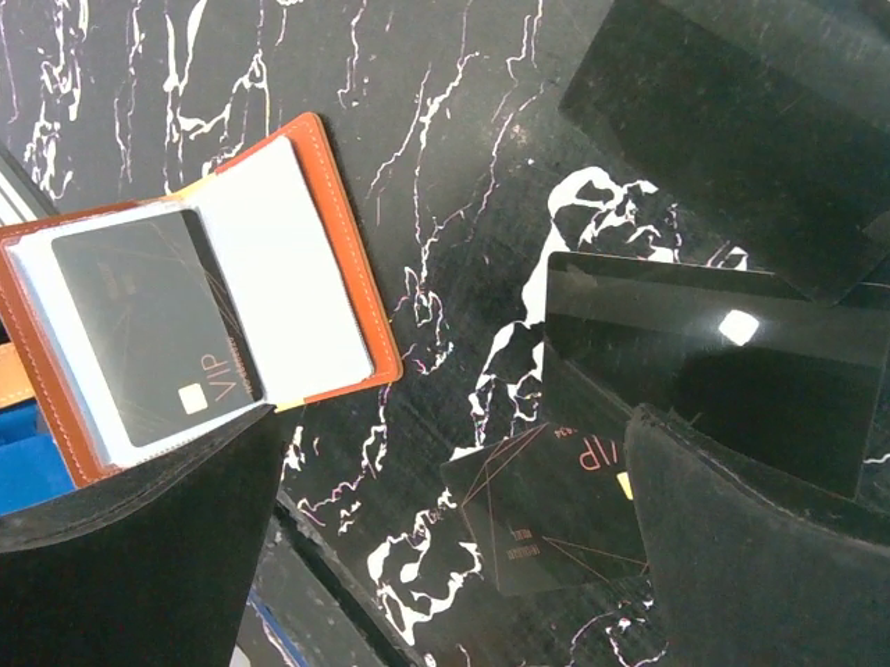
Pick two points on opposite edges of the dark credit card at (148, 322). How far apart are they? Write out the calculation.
Physical span ≈ 5.5 cm
Opposite edges: (92, 345), (226, 292)
Span in the image = √((226 − 92)² + (345 − 292)²) = 144 px
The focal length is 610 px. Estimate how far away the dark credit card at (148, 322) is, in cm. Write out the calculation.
Distance = focal length × physical span / span in the image = 610 × 5.5 / 144 = 23.3 cm
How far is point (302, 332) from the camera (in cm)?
24.0
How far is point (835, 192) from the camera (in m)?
0.130
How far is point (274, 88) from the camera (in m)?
0.232
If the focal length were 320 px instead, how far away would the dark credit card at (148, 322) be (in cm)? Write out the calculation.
Distance = focal length × physical span / span in the image = 320 × 5.5 / 144 = 12.2 cm
